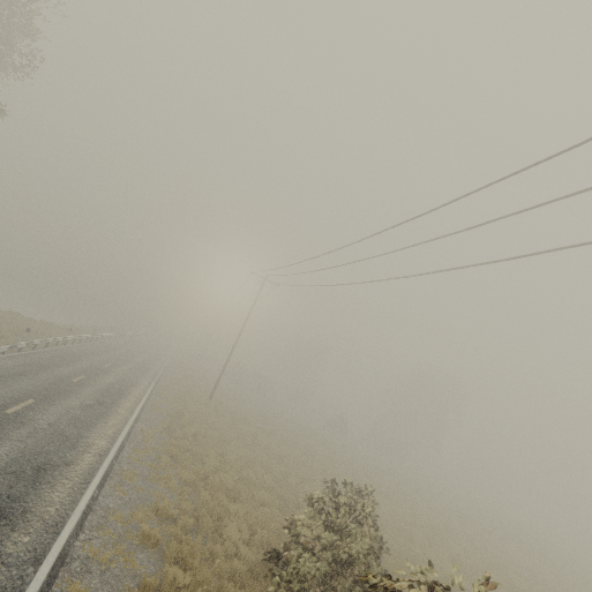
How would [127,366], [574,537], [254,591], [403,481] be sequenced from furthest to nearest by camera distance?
[574,537] → [403,481] → [127,366] → [254,591]

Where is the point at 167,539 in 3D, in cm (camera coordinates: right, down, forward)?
(-337, 628, 994)

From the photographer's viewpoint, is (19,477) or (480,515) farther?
(480,515)

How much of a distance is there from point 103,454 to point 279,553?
6944 millimetres

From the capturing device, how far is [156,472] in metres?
13.6

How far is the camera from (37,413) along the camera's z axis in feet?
42.6

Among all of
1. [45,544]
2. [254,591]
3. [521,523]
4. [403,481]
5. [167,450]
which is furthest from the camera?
[521,523]

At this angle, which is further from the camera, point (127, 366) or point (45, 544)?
point (127, 366)

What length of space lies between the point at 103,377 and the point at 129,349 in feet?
69.2

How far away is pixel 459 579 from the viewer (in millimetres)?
6329

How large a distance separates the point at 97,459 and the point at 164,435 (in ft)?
20.3

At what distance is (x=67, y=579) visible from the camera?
7.00 m

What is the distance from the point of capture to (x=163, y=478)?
1327cm

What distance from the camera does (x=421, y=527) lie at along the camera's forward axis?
2170 centimetres

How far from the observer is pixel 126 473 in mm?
12067

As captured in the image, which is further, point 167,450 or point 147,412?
point 147,412

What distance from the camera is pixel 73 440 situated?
12.4 meters

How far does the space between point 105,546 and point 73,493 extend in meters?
1.84

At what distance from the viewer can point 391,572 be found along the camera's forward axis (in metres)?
13.8

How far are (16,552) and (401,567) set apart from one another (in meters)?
12.8
